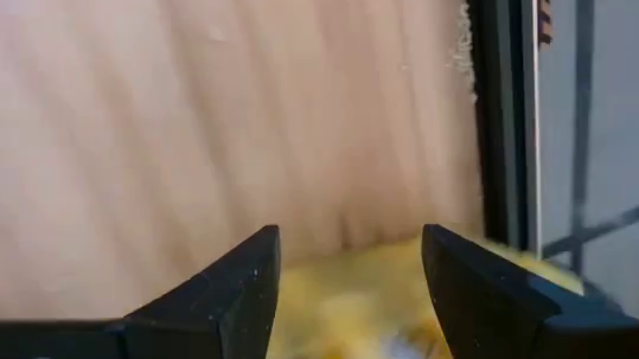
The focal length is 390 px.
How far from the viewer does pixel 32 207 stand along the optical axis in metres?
0.154

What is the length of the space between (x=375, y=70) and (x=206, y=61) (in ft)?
0.253

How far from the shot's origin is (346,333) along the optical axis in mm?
153

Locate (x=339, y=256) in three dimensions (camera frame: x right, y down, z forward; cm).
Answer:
(1.1, 4.1, 20.7)

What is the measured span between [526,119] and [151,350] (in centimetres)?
20.9

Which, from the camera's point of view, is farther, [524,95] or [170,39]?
[524,95]

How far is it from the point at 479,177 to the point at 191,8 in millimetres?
174

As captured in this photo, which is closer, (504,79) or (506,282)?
(506,282)

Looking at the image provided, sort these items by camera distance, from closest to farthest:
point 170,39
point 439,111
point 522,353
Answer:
point 522,353
point 170,39
point 439,111

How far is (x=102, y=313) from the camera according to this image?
17.6 centimetres

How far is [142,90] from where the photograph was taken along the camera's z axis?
0.504ft

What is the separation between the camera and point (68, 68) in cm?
14.3

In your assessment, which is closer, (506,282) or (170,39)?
(506,282)

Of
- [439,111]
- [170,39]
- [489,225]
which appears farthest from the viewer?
[489,225]

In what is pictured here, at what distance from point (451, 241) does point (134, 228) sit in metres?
0.136

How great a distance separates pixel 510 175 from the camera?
0.213 metres

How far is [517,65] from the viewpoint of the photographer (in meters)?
0.191

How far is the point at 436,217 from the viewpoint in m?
0.223

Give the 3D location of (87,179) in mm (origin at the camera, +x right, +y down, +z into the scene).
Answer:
(-95, 0, 157)

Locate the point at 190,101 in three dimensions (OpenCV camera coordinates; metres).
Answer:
(-0.054, -0.033, 0.161)

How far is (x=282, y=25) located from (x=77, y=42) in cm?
7.9

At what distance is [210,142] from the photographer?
0.168 metres

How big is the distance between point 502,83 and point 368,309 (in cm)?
12.9
